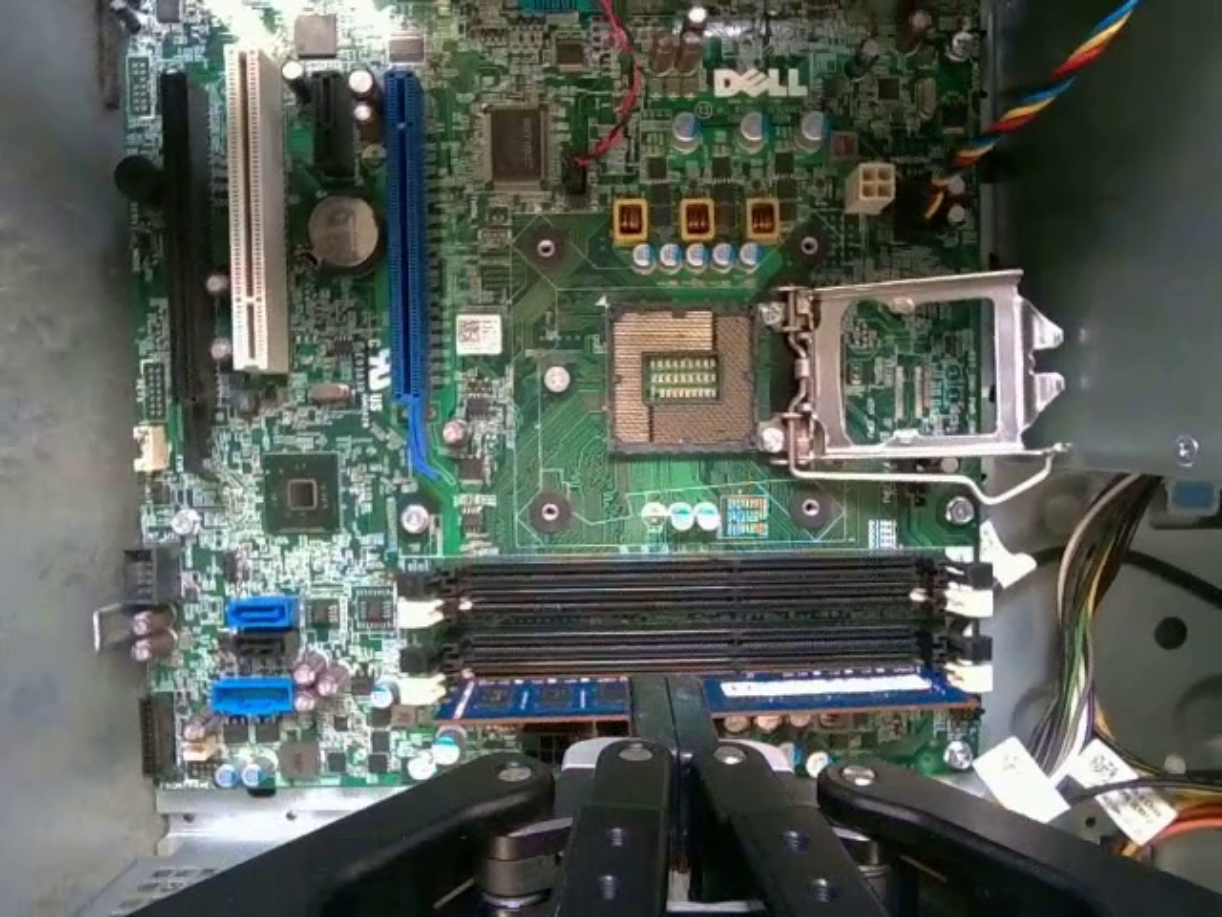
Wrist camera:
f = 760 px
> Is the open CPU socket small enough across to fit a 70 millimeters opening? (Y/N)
Y.
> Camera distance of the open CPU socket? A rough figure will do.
216 millimeters.
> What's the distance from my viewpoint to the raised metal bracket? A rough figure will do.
217 millimeters.
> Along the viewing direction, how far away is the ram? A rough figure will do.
193 millimeters.
